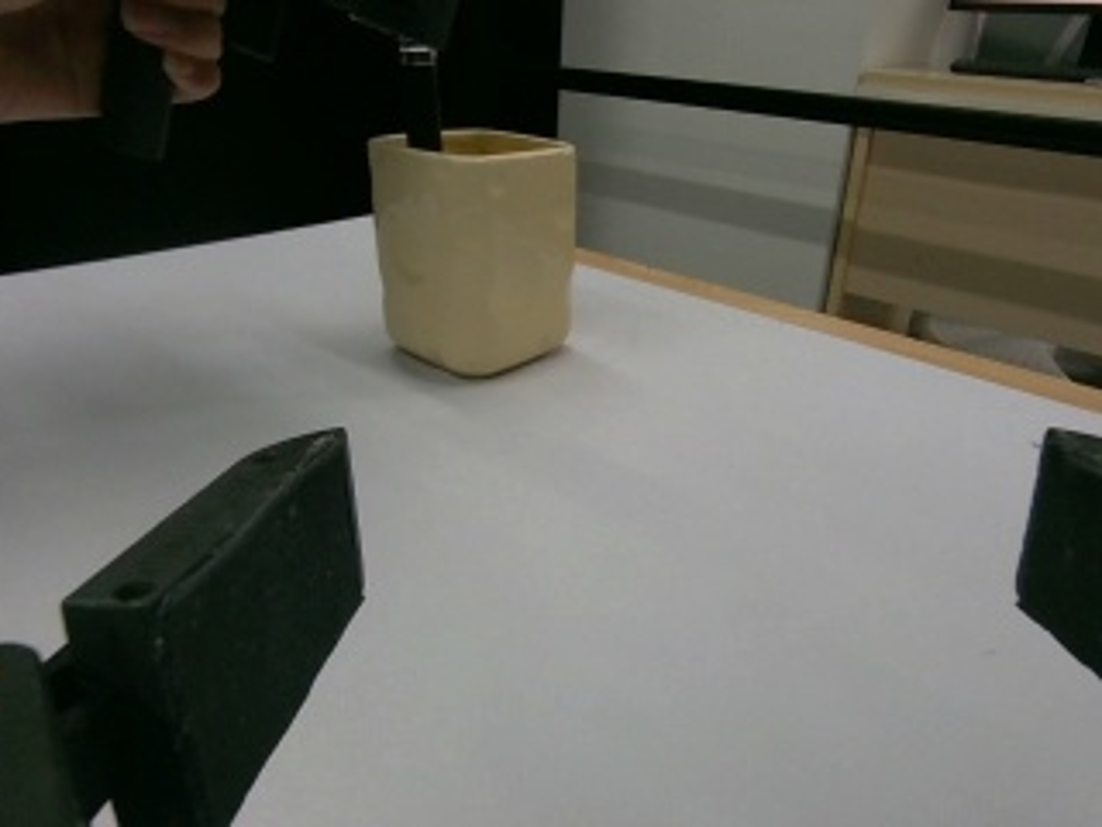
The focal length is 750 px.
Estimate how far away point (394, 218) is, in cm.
36.5
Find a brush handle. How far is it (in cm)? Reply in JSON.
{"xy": [418, 105], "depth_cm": 36.6}
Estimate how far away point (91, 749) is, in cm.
5.8
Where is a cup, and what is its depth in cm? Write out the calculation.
Pixel: (473, 253)
Opposite edges: (377, 253), (569, 253)
Apparent size = 569 - 377 = 192 px
Real size ≈ 9.8 cm
Distance = focal length · real size / apparent size = 750 · 9.8 / 192 = 38.3 cm
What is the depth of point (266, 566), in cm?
7.3
